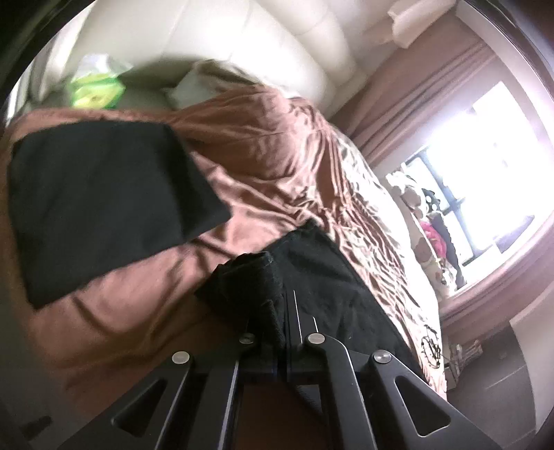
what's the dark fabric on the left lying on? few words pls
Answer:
a brownish-pink bedspread
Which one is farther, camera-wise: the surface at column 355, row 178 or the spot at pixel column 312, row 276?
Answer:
the surface at column 355, row 178
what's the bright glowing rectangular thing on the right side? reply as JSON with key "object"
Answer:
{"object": "window"}
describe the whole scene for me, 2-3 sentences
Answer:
A wrist or gripper camera looks at a bed with a rumpled brownish-pink cover and dark pieces of cloth on it, and the black gripper is in front of one of them. A pale padded surface runs along the far side of the bed. On the right there is a bright window with pinkish curtains and some items piled near it.
